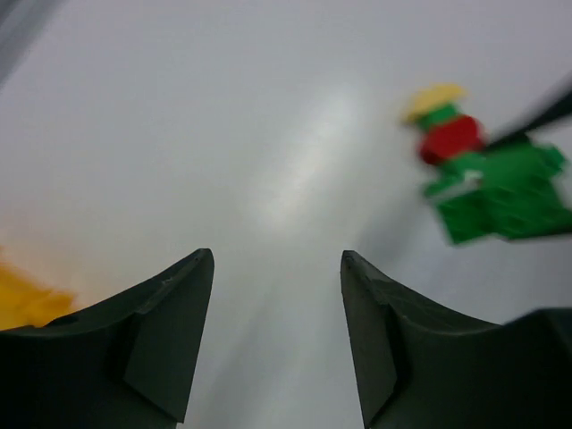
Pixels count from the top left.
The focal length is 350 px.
the yellow curved lego at (433, 97) distance along gripper axis: 25.0 centimetres
the yellow curved lego at (433, 97) horizontal side vs hand: Right
